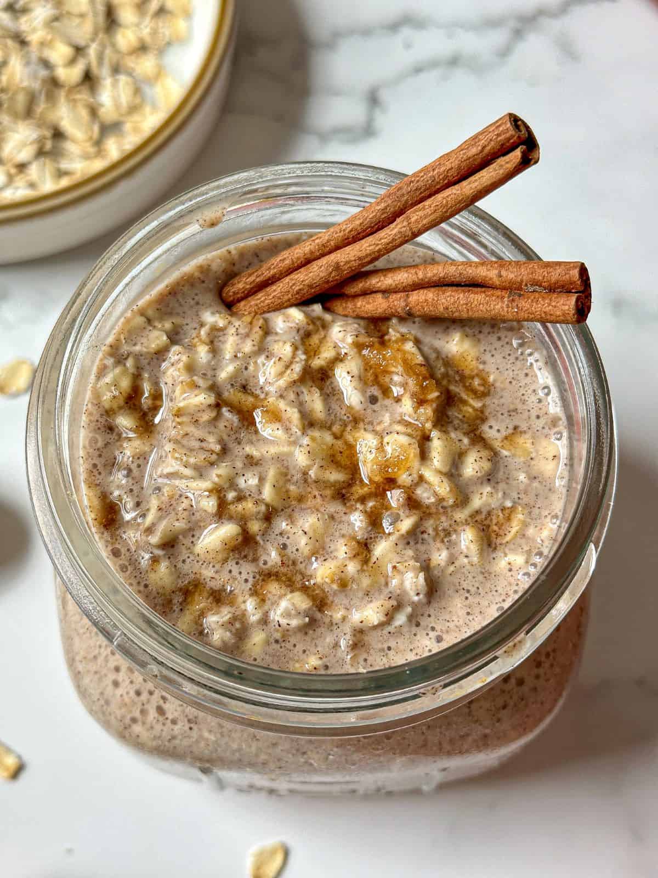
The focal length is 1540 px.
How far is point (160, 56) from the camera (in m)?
0.290
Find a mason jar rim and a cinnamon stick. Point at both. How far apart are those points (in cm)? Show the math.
Mason jar rim: pixel (206, 662), depth ≈ 21.1 cm
Cinnamon stick: pixel (390, 203), depth ≈ 22.8 cm
Difference in the image plane ≈ 7.0 cm
Depth difference = 22.8 − 21.1 = 1.7 cm
Distance = √(difference in the image plane² + depth difference²) = √(7.0² + 1.7²) = 7.2 cm
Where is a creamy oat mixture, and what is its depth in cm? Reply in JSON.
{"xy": [321, 472], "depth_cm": 22.6}
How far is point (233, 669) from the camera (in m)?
0.209
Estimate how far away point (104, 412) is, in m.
0.231
